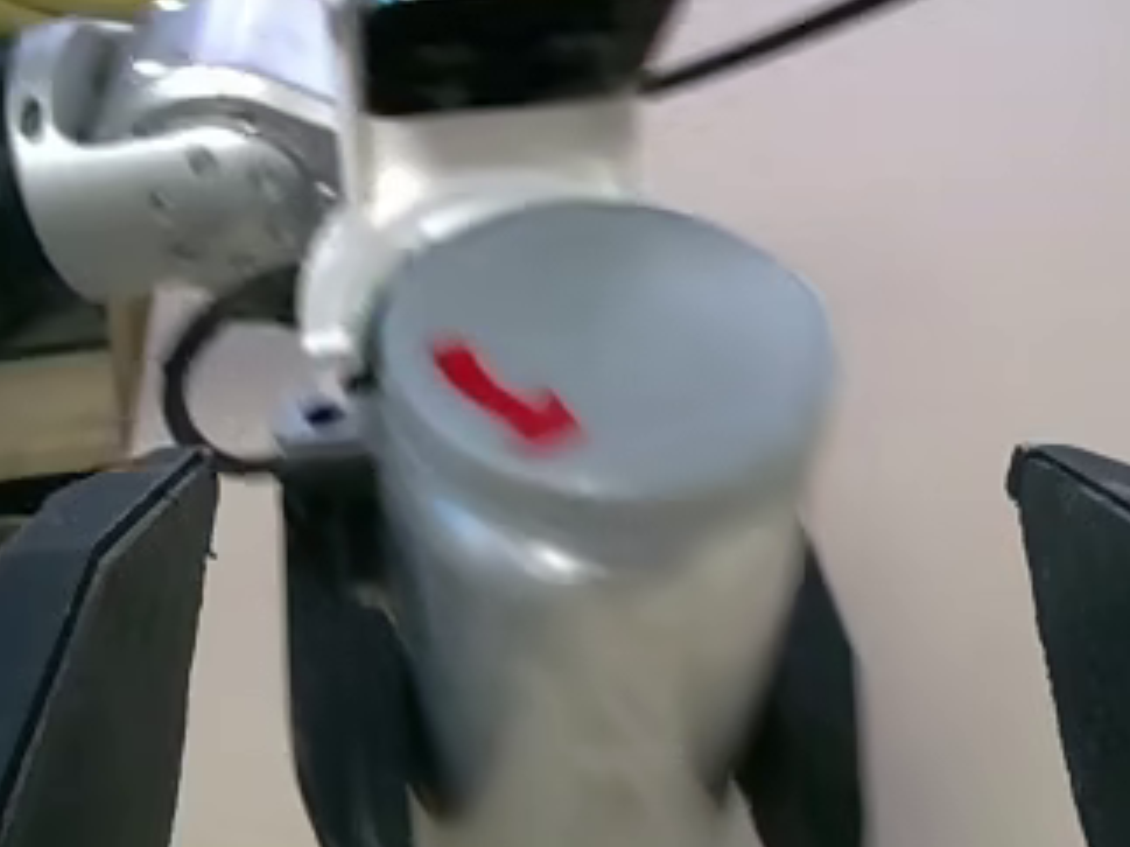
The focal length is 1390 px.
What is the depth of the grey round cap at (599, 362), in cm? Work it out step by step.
Physical size ≈ 4.9 cm
Opposite edges: (376, 362), (830, 362)
Size in the image = 830 − 376 = 454 px
Distance from the camera = focal length × physical size ÷ size in the image = 1390 × 4.9 ÷ 454 = 15.0 cm
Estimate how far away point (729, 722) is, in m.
0.173
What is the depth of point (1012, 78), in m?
0.591
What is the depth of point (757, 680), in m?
0.174
